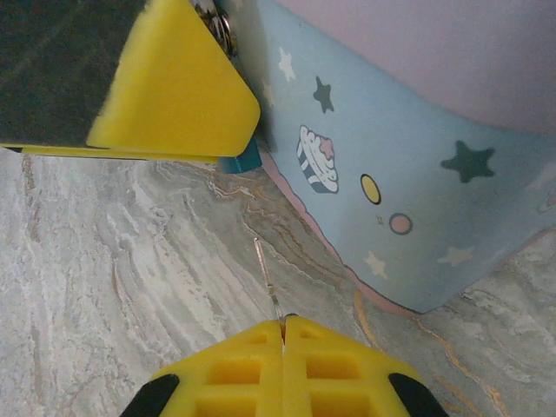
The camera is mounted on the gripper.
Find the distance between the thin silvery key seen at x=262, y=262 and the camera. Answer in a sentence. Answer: The depth is 15.2cm.
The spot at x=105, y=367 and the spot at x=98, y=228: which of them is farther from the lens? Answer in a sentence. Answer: I think the spot at x=98, y=228.
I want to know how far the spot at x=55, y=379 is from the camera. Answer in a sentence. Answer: It's about 17.0cm away.
